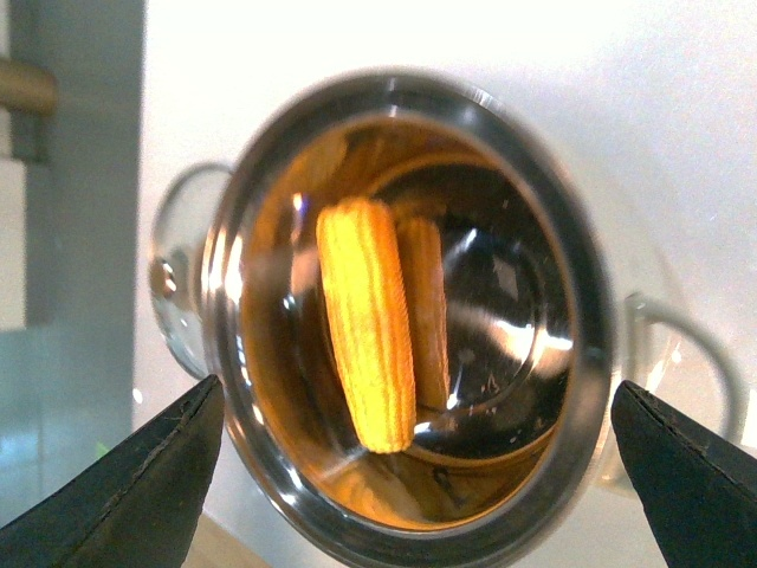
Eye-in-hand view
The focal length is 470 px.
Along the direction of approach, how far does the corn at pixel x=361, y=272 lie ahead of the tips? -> 137 mm
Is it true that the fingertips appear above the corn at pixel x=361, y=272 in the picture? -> no
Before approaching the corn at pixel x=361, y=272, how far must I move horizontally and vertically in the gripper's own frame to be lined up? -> left: 17 mm and down: 43 mm
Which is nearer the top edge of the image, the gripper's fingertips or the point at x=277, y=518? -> the gripper's fingertips
